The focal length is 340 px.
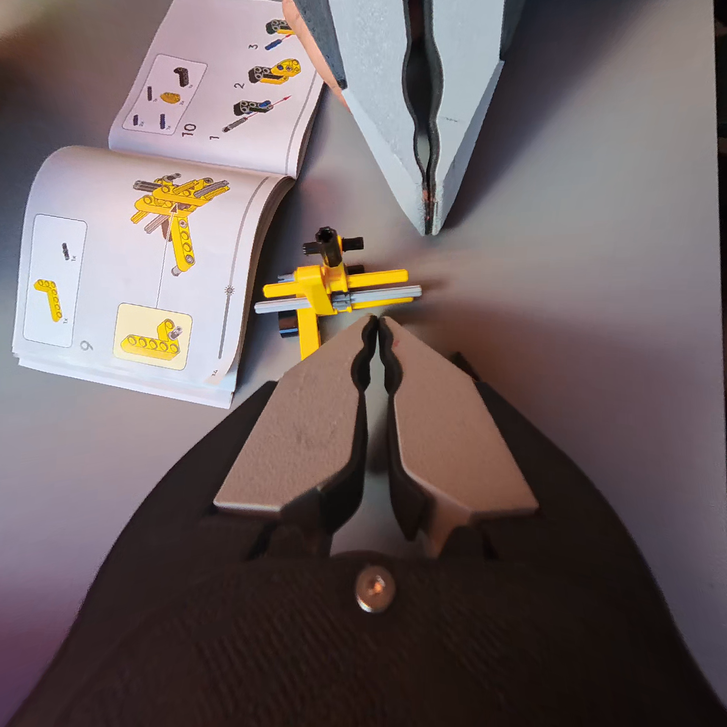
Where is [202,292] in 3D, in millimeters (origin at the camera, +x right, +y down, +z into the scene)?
(-64, -29, 140)

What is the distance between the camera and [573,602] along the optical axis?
0.05m

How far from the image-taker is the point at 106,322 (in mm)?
145

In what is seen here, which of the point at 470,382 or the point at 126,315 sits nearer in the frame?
the point at 470,382

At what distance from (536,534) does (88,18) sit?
0.34 meters

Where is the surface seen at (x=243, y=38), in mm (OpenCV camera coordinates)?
(-68, -188, 193)

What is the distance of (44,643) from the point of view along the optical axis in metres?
0.14

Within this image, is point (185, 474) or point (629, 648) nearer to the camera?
point (629, 648)

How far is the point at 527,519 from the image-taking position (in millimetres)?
63

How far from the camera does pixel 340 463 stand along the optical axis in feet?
0.24

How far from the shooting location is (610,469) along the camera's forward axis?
0.452 feet

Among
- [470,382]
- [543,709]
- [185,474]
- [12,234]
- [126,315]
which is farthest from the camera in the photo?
[12,234]

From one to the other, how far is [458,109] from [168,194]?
4.78 inches

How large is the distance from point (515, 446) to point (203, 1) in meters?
0.30

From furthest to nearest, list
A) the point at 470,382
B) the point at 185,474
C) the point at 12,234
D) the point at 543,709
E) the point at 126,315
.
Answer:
the point at 12,234 → the point at 126,315 → the point at 470,382 → the point at 185,474 → the point at 543,709

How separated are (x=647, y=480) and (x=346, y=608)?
148 mm

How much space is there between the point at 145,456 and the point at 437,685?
148mm

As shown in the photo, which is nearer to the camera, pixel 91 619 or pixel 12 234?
pixel 91 619

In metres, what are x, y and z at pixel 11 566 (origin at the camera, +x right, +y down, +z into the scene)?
(-0.138, 0.079, 0.145)

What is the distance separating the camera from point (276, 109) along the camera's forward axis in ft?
0.59

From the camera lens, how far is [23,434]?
0.16 metres

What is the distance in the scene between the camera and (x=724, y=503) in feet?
0.43

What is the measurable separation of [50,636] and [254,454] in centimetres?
14.0
